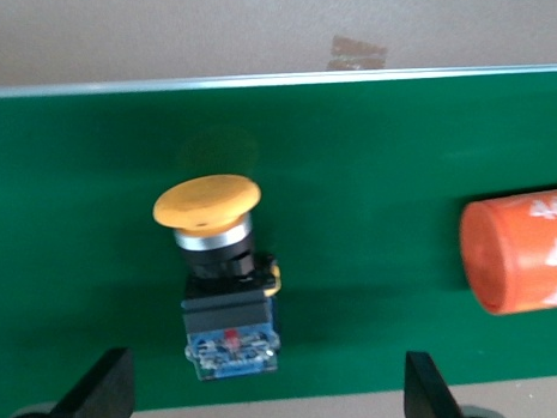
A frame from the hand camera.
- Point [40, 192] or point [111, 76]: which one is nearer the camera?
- Between point [40, 192] and point [111, 76], the one closer to the camera is point [40, 192].
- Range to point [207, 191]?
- The depth of point [207, 191] is 17.9 cm.
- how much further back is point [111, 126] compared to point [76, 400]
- The extra depth of point [111, 126] over point [76, 400] is 5.7 cm.
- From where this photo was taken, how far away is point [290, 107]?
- The scene depth at point [290, 107] is 17.9 cm.
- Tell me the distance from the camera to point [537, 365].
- The range from the camera to point [537, 365] is 22.1 cm.
